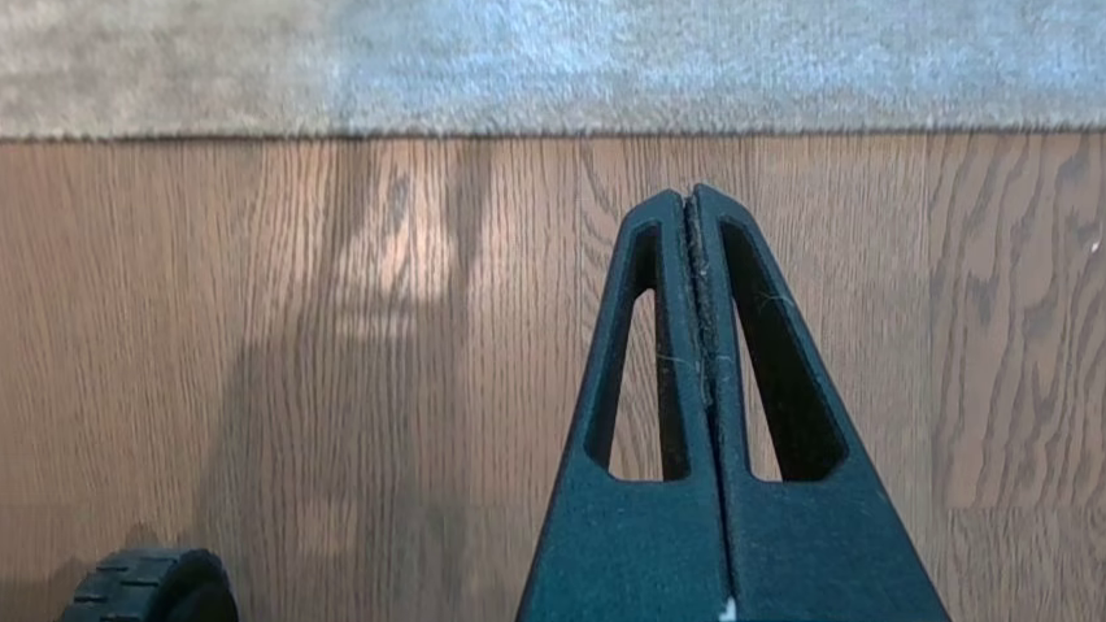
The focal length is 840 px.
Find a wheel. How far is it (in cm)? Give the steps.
Location: (156, 592)
Edge pixels: (75, 591), (231, 594)
Apparent size = sqrt((231 - 75)^2 + (594 - 591)^2) = 156 px
Real size ≈ 10.0 cm
Depth = focal length * real size / apparent size = 840 * 10.0 / 156 = 53.8 cm
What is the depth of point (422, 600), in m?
0.60
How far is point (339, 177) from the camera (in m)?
0.62
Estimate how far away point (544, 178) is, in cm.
61.0
